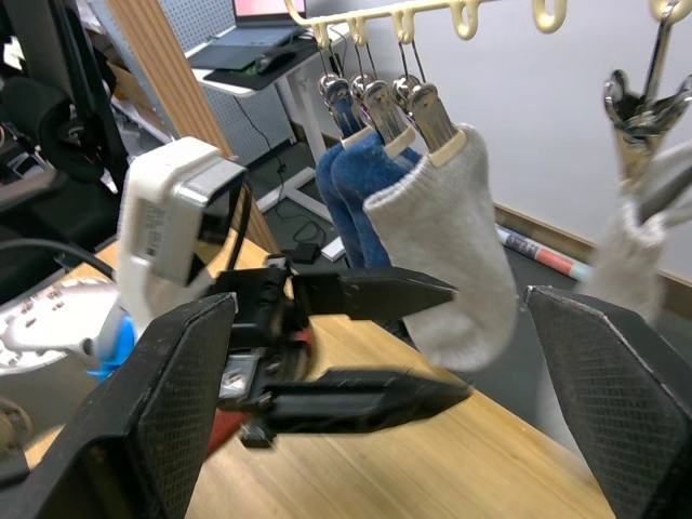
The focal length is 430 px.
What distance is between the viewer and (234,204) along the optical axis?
17.3 centimetres

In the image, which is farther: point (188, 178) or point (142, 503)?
point (188, 178)

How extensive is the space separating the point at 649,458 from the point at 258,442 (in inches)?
5.11

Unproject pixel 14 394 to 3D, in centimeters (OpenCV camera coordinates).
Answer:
(-16.7, 6.9, 21.0)

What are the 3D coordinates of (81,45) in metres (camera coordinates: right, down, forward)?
(-0.585, -0.470, 0.921)

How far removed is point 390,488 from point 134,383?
0.871 feet

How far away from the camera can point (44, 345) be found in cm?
20.7

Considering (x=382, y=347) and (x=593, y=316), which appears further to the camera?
(x=382, y=347)

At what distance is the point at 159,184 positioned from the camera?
0.470 ft

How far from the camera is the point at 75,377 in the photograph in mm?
213

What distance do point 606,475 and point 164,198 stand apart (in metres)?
0.14

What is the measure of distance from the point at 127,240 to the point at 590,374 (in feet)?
0.50

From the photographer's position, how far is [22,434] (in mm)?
222

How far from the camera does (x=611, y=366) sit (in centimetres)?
7.3

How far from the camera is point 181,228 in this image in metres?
0.15

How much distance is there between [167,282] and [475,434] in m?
0.23

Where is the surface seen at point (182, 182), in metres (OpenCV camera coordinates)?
(-0.058, -0.027, 0.148)

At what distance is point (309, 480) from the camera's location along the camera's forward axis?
0.30 m

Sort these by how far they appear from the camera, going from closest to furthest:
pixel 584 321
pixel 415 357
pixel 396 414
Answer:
pixel 584 321 < pixel 396 414 < pixel 415 357

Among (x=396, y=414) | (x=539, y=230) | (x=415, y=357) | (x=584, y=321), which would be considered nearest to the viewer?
(x=584, y=321)

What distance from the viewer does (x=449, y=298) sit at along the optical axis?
0.20m

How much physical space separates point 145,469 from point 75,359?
180mm

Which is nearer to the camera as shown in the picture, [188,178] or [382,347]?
[188,178]
